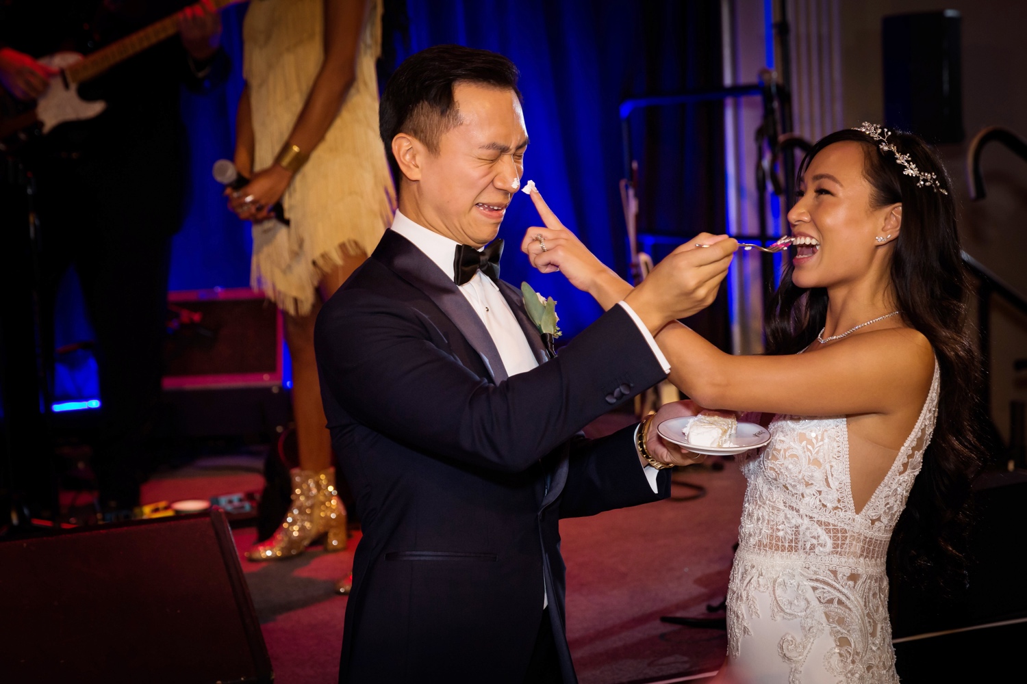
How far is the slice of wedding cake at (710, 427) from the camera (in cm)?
156.7
